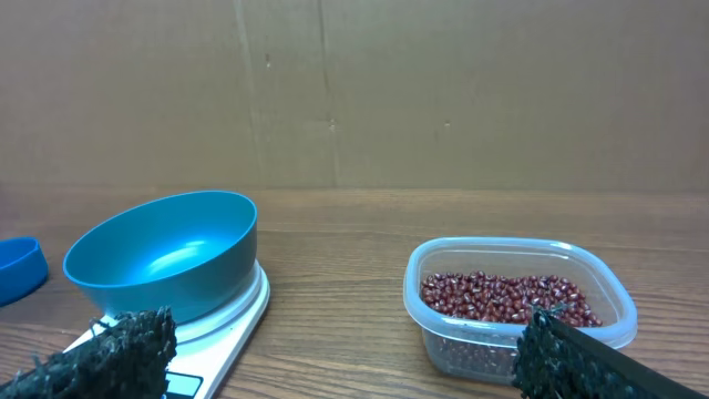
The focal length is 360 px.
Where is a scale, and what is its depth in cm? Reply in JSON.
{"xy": [213, 337], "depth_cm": 31.3}
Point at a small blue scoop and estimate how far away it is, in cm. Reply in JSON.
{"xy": [23, 262], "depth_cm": 41.9}
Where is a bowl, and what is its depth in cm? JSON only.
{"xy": [168, 255], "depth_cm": 39.7}
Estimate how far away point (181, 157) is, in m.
0.697
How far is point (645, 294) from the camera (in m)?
0.351
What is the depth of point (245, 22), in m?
0.572
